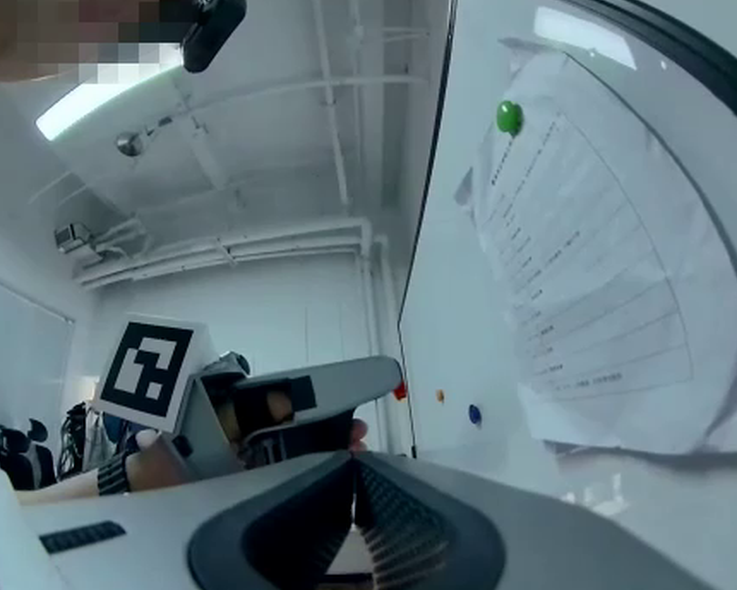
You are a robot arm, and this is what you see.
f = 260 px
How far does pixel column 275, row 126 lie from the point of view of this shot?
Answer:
Approx. 1.93 m.
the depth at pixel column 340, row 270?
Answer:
Approx. 2.42 m.
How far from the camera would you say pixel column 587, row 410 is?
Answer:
Approx. 0.14 m.
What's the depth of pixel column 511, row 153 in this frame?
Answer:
Approx. 0.22 m.
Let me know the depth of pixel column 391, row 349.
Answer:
Approx. 2.10 m.
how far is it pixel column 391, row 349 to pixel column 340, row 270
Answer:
Approx. 0.88 m.
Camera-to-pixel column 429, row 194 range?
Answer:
Approx. 0.51 m.
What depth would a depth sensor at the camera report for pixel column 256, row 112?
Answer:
Approx. 1.78 m.
